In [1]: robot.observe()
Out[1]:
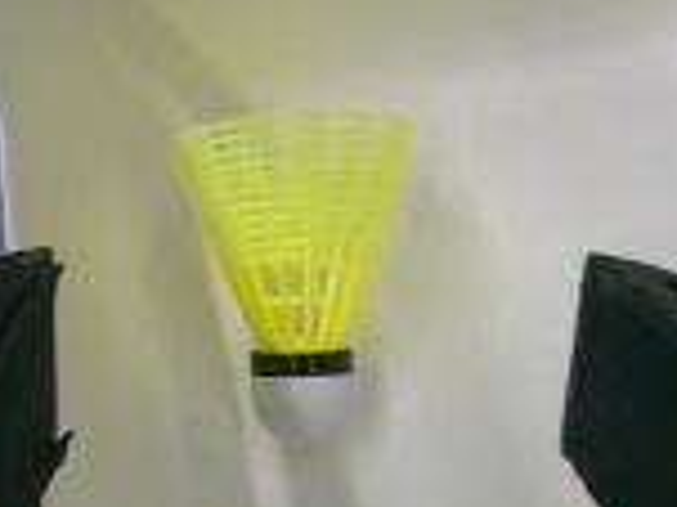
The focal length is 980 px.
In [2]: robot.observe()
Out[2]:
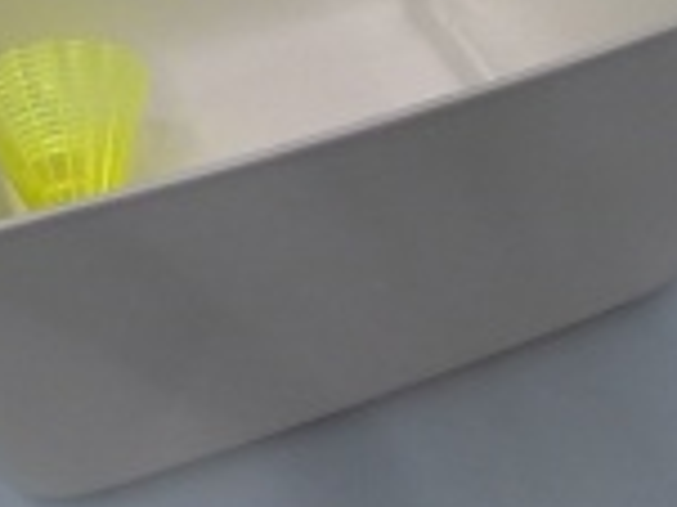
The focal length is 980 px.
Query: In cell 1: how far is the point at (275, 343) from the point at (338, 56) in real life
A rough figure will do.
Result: The segment joining the point at (338, 56) and the point at (275, 343) has a length of 10 cm.
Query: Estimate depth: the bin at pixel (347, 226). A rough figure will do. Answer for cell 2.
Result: The z-distance from the camera to the bin at pixel (347, 226) is 21 cm.
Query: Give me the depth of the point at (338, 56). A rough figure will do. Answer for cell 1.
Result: The estimated depth of the point at (338, 56) from the camera is 29 cm.
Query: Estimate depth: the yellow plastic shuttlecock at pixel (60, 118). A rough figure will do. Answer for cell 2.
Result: Along the camera's viewing axis, the yellow plastic shuttlecock at pixel (60, 118) is 31 cm out.
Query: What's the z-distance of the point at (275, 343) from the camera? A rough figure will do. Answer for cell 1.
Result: From where the picture was taken, the point at (275, 343) is about 24 cm away.
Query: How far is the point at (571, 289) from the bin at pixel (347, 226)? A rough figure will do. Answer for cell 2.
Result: The vector from the point at (571, 289) to the bin at pixel (347, 226) has a length of 11 cm.
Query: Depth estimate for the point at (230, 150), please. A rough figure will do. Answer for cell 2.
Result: The distance from the camera to the point at (230, 150) is 36 cm.
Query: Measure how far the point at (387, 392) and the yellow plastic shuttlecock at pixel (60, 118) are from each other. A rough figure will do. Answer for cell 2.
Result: The distance from the point at (387, 392) to the yellow plastic shuttlecock at pixel (60, 118) is 14 cm.
